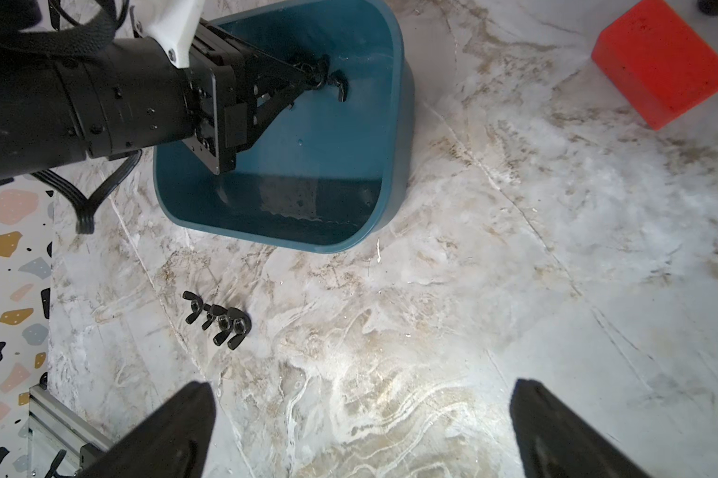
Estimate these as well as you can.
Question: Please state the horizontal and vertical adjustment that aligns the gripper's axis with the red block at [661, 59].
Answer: right by 0.149 m and up by 0.083 m

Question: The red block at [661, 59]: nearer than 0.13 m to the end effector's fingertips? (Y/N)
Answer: N

